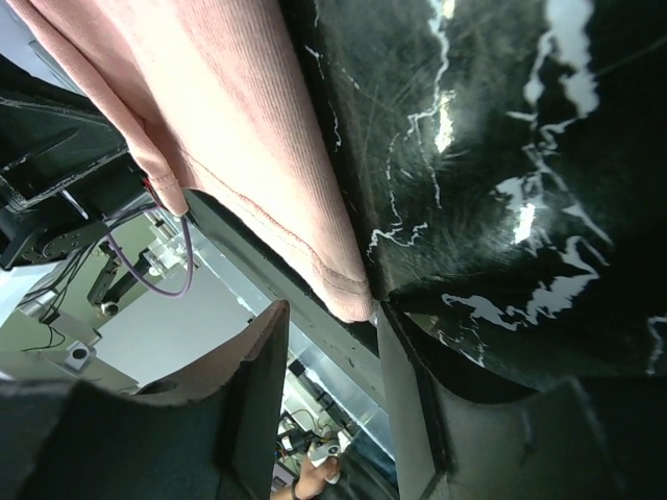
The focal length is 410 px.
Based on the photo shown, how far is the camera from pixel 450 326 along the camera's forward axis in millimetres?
121

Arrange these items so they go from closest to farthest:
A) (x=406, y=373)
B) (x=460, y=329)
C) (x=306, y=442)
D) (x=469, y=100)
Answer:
(x=469, y=100)
(x=406, y=373)
(x=460, y=329)
(x=306, y=442)

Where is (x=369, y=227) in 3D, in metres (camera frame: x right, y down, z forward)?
(0.009, -0.008, 0.116)

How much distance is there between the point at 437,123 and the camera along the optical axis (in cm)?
6.7

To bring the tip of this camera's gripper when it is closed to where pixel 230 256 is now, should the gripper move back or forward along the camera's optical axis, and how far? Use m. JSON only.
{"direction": "forward", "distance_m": 0.246}

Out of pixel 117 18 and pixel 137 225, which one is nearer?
pixel 117 18

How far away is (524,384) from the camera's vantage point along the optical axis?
0.357ft

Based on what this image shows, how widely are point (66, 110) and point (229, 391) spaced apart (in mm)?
246

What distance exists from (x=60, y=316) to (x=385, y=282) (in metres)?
0.923

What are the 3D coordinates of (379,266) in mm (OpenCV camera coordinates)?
(13, 4, 130)

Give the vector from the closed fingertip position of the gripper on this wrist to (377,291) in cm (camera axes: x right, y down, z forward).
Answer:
(1.6, -0.6, 0.0)

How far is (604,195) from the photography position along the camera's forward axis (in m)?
0.052

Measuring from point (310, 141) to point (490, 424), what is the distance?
70 mm

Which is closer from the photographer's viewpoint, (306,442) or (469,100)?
(469,100)

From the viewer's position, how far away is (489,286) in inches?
3.50

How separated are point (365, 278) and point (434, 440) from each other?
0.250ft

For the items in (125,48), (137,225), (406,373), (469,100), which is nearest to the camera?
(469,100)

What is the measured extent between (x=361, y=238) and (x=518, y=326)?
0.053 meters

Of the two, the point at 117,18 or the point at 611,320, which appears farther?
the point at 117,18

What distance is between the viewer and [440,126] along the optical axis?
6.7 cm

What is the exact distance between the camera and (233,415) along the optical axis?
67 mm

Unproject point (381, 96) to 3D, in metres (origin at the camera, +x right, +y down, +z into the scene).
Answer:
(0.008, -0.028, 0.073)

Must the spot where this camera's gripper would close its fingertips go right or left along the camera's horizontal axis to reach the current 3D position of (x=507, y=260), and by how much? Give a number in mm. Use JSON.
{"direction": "right", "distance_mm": 34}

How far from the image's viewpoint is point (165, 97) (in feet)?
0.522

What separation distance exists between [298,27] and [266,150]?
0.102 ft

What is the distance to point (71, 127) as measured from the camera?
24.4 centimetres

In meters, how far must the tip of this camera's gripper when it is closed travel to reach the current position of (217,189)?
0.090
